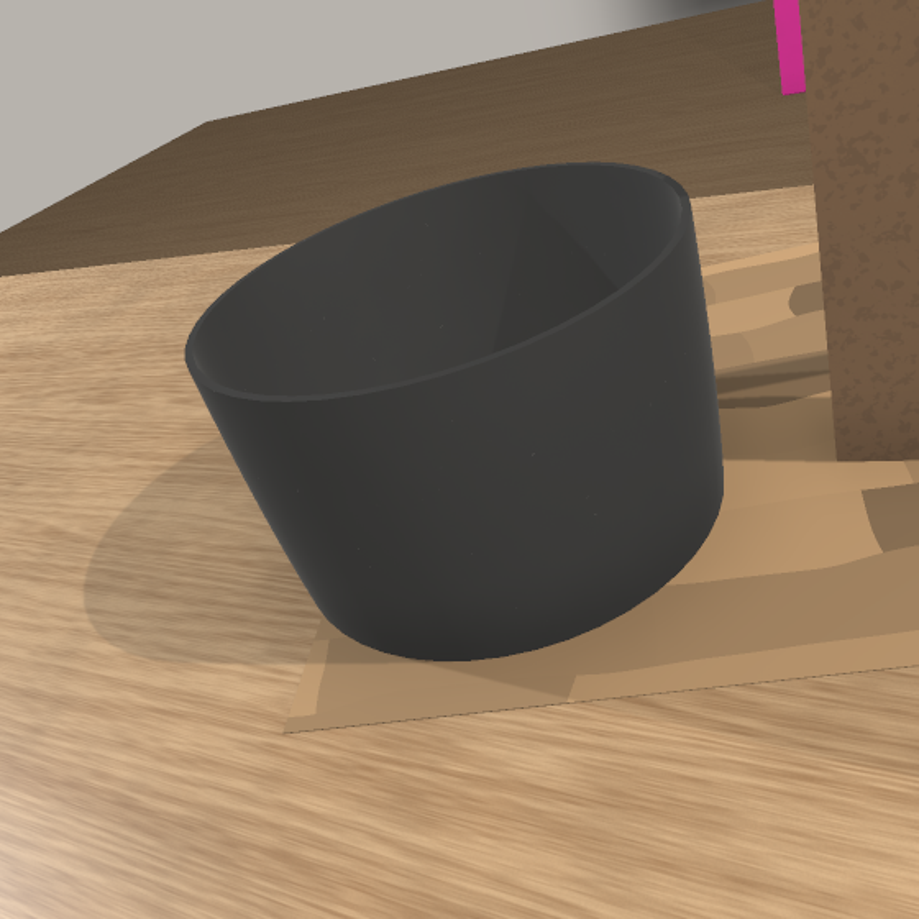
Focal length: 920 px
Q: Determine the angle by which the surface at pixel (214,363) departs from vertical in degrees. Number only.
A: 1
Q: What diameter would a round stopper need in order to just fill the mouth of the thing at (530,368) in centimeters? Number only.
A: 20.9
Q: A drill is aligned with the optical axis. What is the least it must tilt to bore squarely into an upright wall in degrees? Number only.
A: 31
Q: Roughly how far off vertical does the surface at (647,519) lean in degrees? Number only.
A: 3
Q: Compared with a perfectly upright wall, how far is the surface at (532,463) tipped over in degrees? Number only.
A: 1
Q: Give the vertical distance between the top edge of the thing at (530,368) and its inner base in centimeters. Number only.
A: 12.6
